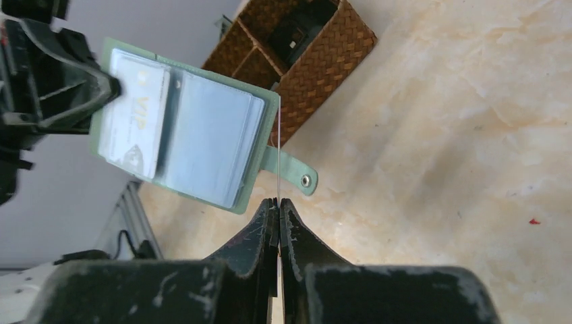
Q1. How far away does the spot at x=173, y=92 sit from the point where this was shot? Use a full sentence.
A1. The range from the camera to the spot at x=173, y=92 is 21.1 cm.

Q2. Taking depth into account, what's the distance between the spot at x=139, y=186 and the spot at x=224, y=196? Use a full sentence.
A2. Measured point to point, the spot at x=139, y=186 and the spot at x=224, y=196 are 60.2 cm apart.

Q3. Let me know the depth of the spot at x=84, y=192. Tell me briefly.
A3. The spot at x=84, y=192 is at a depth of 68.6 cm.

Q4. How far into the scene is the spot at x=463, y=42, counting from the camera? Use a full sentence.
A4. The spot at x=463, y=42 has a depth from the camera of 29.7 cm.

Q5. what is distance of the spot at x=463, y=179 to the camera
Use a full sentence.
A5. Seen from the camera, the spot at x=463, y=179 lies at a depth of 26.4 cm.

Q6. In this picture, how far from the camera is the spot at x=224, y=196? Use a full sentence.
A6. The distance between the lens and the spot at x=224, y=196 is 22.3 cm.

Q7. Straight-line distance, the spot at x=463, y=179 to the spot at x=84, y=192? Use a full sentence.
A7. The actual distance between the spot at x=463, y=179 and the spot at x=84, y=192 is close to 76.9 cm.

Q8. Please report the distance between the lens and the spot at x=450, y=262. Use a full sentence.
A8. The spot at x=450, y=262 lies at roughly 25.3 cm from the camera.

